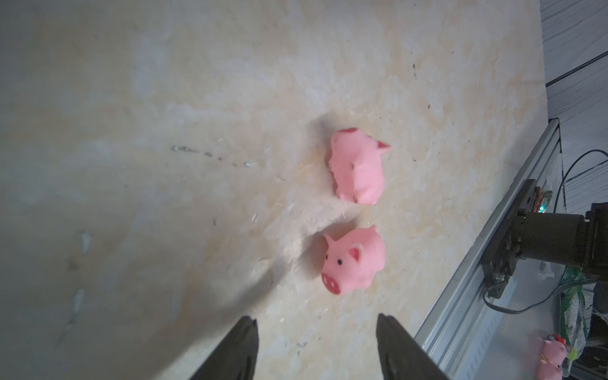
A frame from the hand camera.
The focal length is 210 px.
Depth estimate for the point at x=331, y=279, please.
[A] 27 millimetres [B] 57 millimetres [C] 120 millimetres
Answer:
[C]
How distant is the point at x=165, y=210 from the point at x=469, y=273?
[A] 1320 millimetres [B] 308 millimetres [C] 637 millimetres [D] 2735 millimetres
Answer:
[B]
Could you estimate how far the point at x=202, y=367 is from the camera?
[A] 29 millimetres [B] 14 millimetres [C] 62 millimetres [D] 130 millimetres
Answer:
[C]
